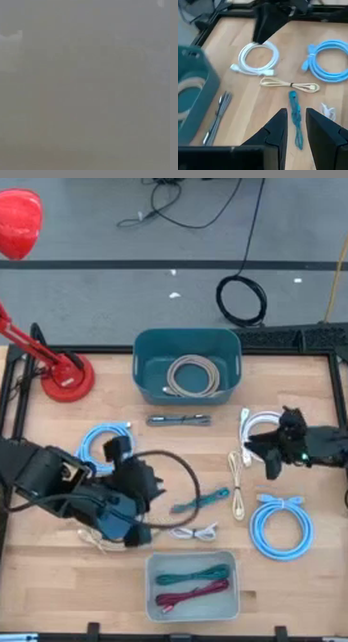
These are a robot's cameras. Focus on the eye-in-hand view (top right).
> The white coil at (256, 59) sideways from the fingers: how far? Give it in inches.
Left 3.8 inches.
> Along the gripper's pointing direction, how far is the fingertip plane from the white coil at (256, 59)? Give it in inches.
About 16.6 inches.
